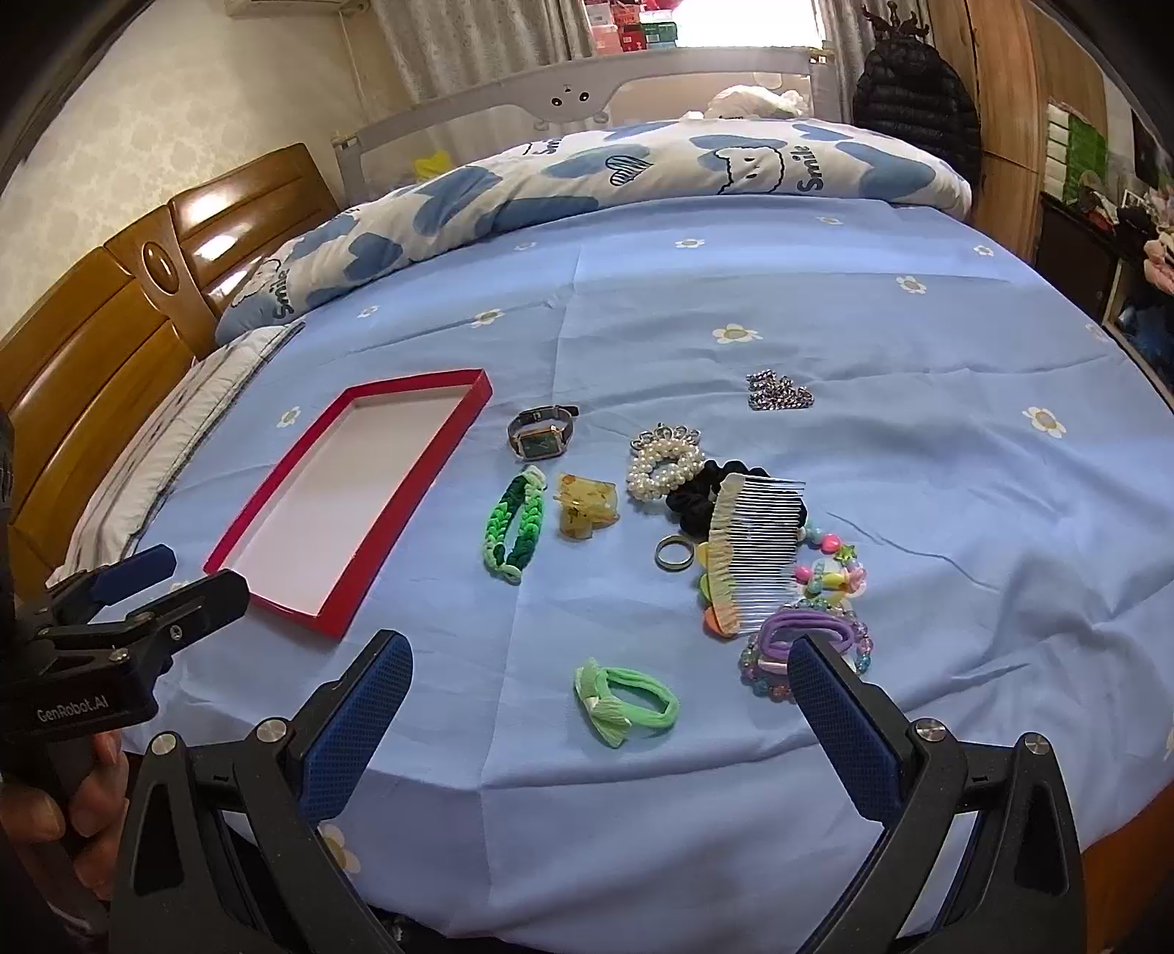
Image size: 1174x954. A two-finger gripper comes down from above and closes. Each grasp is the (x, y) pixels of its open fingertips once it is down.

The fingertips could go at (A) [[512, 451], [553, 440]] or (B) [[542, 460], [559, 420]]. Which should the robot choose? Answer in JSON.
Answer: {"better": "B", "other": "finger_hits_object"}

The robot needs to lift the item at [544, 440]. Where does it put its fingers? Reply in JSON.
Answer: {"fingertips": [[533, 465], [561, 417]]}

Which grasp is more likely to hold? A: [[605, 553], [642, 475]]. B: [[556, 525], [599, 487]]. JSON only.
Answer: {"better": "B", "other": "slips"}

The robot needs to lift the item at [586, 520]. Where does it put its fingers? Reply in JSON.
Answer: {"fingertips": [[562, 549], [605, 474]]}

